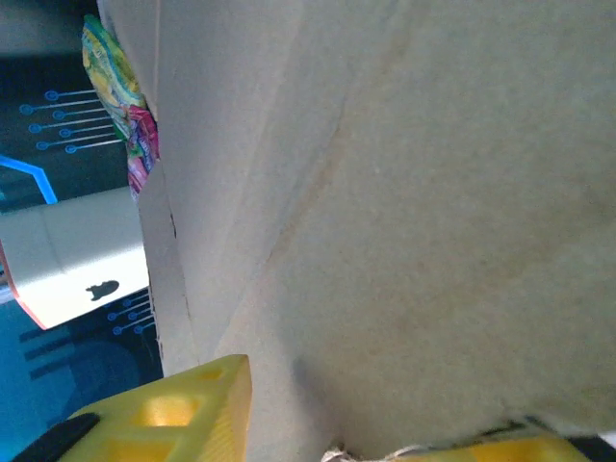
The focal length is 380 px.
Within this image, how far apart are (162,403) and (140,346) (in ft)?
2.786

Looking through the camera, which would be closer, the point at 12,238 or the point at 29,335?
the point at 12,238

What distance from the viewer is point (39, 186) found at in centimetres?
68.9

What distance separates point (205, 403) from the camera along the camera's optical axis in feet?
0.222

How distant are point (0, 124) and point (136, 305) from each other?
0.451 metres

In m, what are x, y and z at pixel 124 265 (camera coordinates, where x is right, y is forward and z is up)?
(-0.245, 0.497, -0.040)

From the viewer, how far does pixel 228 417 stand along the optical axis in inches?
2.90

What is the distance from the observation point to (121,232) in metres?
0.496

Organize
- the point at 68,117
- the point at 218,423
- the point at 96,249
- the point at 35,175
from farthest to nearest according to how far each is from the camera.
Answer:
the point at 35,175
the point at 68,117
the point at 96,249
the point at 218,423

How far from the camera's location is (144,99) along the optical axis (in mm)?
422

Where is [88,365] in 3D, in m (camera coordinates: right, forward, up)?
(-0.459, 0.773, -0.270)

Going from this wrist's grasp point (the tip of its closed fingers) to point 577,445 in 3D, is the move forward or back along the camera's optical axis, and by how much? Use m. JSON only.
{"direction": "back", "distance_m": 0.038}

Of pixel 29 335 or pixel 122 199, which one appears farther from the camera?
pixel 29 335

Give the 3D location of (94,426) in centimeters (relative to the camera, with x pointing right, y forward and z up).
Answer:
(-3.5, 6.1, -3.1)

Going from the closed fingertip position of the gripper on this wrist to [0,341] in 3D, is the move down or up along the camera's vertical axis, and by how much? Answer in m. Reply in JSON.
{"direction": "down", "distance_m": 0.183}

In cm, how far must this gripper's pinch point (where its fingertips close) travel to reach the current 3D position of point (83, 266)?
46.6

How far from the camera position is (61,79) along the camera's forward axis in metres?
0.568

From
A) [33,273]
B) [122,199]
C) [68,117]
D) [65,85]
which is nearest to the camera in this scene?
[33,273]

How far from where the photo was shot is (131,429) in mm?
61

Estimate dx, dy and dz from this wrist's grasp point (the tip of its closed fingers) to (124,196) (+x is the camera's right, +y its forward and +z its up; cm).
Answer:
(-26.0, 43.2, 8.8)

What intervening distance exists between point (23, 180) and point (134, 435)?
782mm

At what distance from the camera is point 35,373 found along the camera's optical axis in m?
0.743

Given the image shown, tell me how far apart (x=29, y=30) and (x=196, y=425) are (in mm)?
645

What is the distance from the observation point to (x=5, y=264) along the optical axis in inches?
17.05

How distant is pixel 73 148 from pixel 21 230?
0.873ft

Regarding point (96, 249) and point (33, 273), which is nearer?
point (33, 273)
